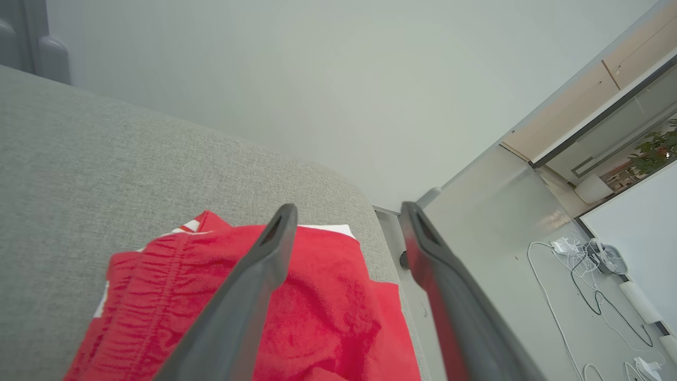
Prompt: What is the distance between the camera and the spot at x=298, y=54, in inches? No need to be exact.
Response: Depth: 19 inches.

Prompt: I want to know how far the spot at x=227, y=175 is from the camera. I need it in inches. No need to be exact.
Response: The depth is 10 inches.

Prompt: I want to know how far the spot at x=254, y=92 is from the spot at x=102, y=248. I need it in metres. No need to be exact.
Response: My estimate is 0.44 metres.

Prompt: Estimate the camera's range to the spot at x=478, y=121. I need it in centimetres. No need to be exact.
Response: About 64 centimetres from the camera.

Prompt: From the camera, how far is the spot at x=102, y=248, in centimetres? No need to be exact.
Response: Its depth is about 16 centimetres.

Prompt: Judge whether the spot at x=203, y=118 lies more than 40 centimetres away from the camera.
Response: yes

